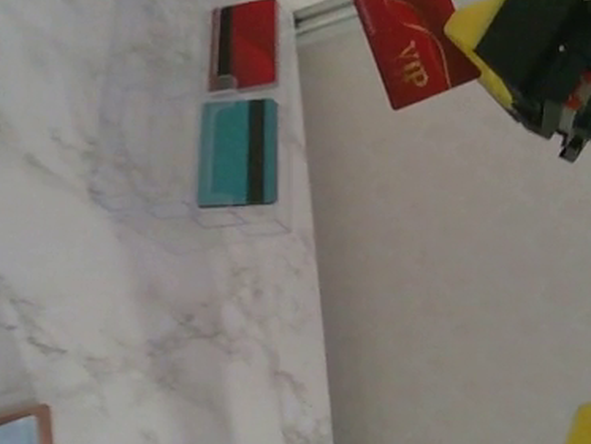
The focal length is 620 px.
Which would the camera see as farther away: the teal card near (238, 153) or the red VIP card near (415, 34)? teal card
How far should the jaws open to grab the teal card near (238, 153)? [inches] Digits only. 2.2
